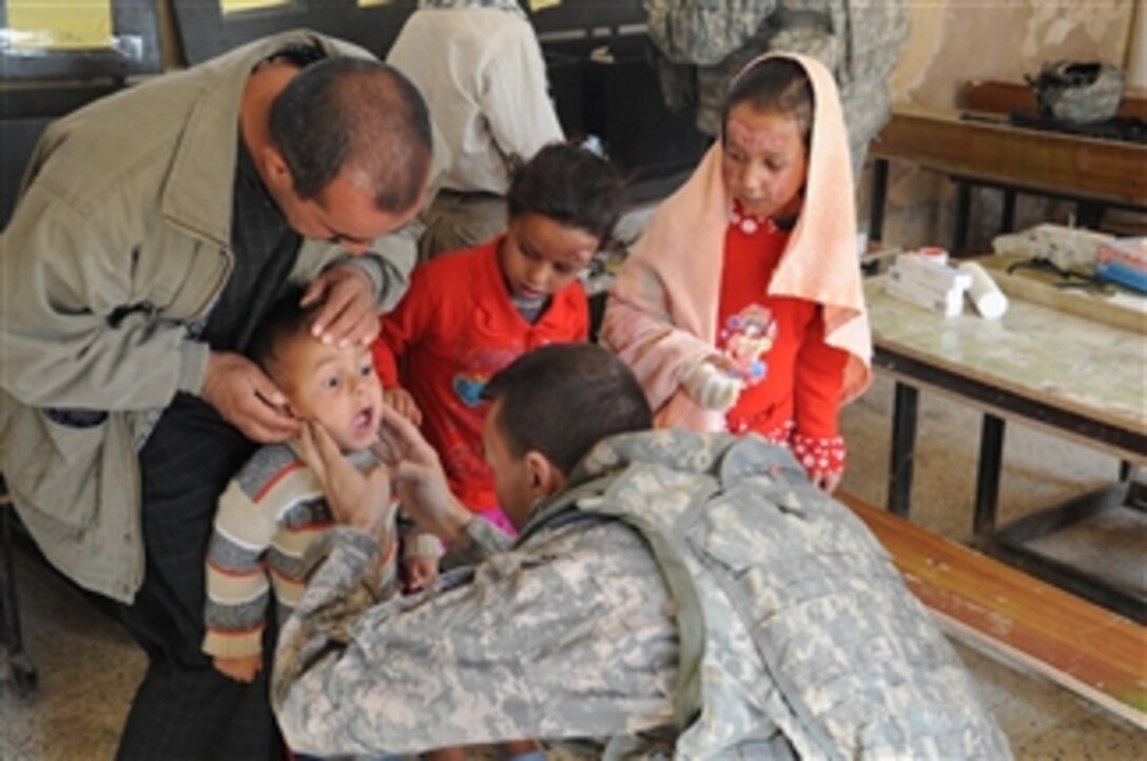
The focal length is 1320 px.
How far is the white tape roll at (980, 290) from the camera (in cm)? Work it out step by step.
Edge pixels: (961, 262), (1001, 317)
Physical span: about 17.2 cm
Span in pixels = sqrt((1001 - 961)^2 + (317 - 262)^2) = 68 px
Depth = focal length * physical span / span in pixels = 1320 * 17.2 / 68 = 333.9 cm
